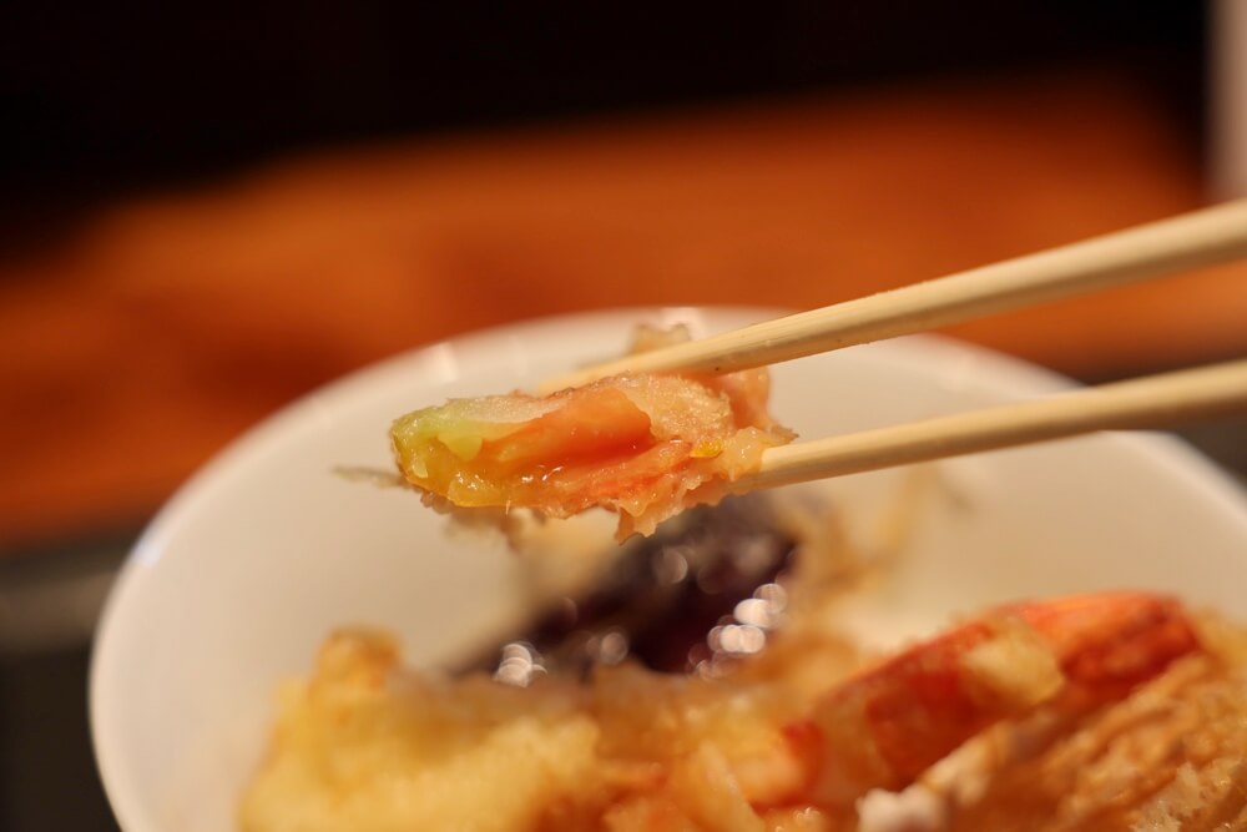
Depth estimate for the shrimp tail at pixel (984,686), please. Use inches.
Approx. 7.6 inches
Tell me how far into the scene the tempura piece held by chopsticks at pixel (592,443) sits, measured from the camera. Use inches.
Approx. 6.8 inches
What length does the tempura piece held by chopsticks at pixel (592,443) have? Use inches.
Approx. 1.5 inches
